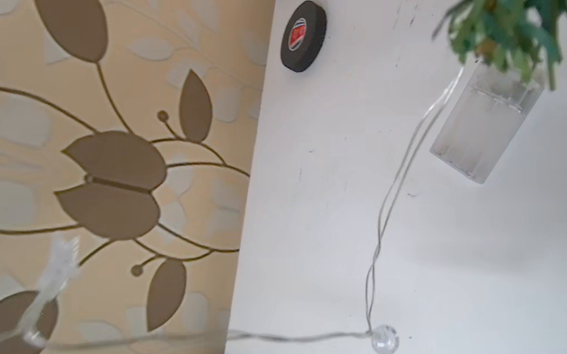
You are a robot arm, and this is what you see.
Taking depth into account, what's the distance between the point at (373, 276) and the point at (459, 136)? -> 0.145 metres.
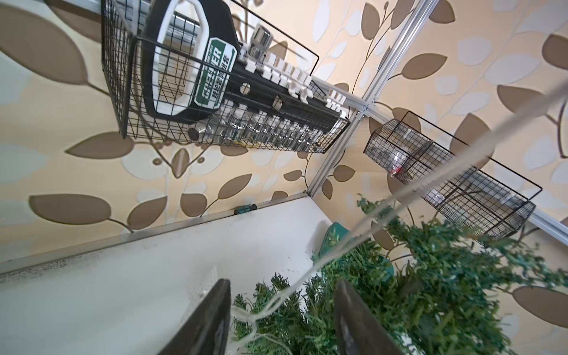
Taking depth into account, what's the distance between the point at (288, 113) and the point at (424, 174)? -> 0.506 metres.
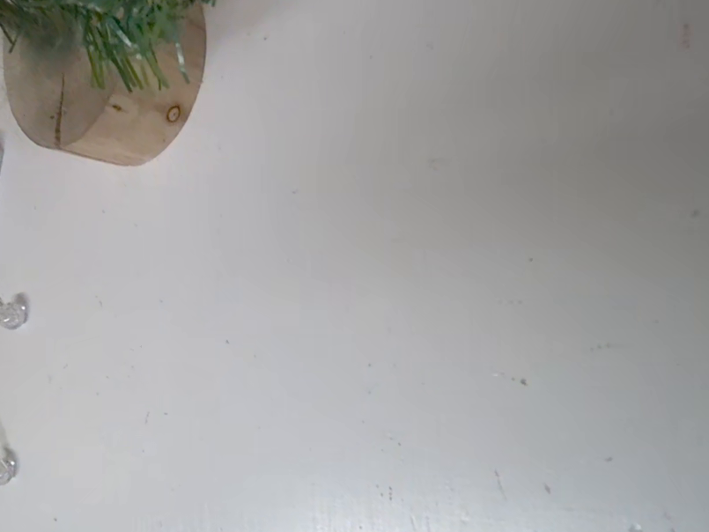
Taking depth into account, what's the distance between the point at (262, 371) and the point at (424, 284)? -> 0.076 metres.
